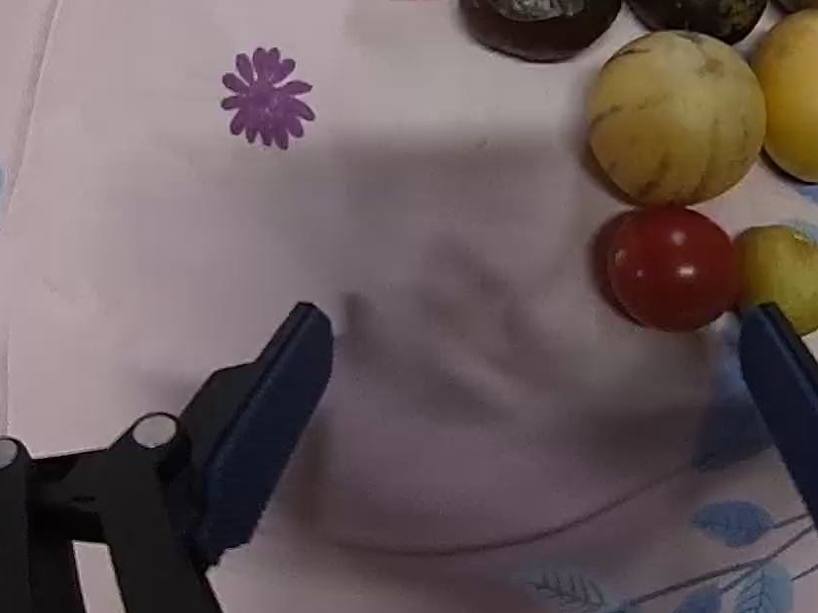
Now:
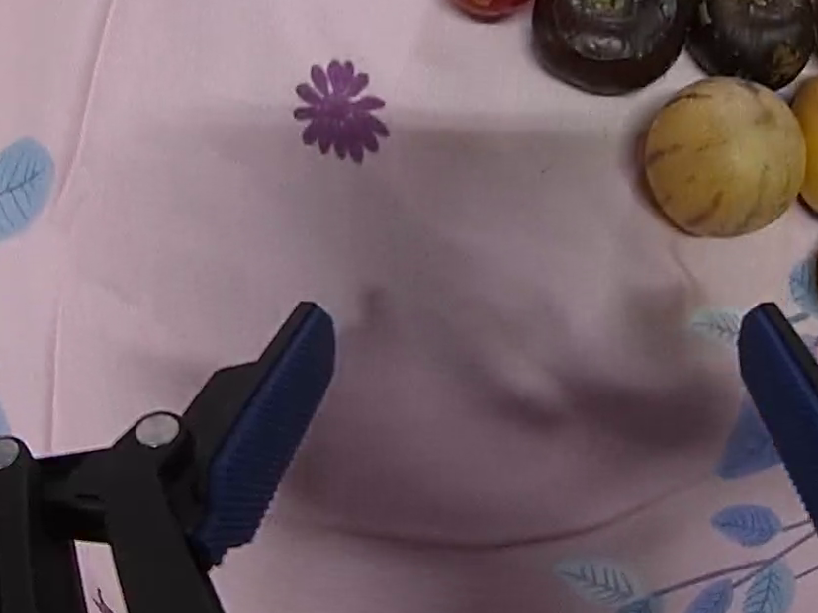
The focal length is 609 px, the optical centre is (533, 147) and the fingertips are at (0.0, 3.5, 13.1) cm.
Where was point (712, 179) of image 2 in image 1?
[656, 139]
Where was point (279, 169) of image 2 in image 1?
[211, 161]
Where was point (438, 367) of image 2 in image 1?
[378, 358]
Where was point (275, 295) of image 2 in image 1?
[214, 288]
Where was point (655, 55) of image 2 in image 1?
[588, 13]
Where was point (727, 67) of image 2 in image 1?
[672, 22]
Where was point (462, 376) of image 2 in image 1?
[403, 367]
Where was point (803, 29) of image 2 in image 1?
out of view
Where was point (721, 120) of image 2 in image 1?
[661, 73]
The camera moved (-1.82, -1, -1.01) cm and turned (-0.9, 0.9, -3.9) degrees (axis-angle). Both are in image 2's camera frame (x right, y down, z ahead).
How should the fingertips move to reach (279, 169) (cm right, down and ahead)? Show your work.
Match in image 1: (211, 161)
Lens distortion: too large to triangulate
Estimated depth ≈ 14.6 cm
Right of the camera ≈ -6.5 cm
Down from the camera ≈ 0.6 cm
From the fingertips = (right, down, depth) - fingertips = (-6.5, 0.6, 14.6) - (0.0, 3.5, 13.1) = (-6.5, -2.9, 1.5) cm
Between the fingers? no
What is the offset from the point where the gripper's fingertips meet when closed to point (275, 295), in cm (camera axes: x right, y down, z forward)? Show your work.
Match in image 1: (214, 288)
Lens distortion: too large to triangulate
Estimated depth ≈ 13.9 cm
Right of the camera ≈ -6.4 cm
Down from the camera ≈ 3.7 cm
From the fingertips = (right, down, depth) - fingertips = (-6.4, 3.7, 13.9) - (0.0, 3.5, 13.1) = (-6.4, 0.2, 0.8) cm
Between the fingers? no
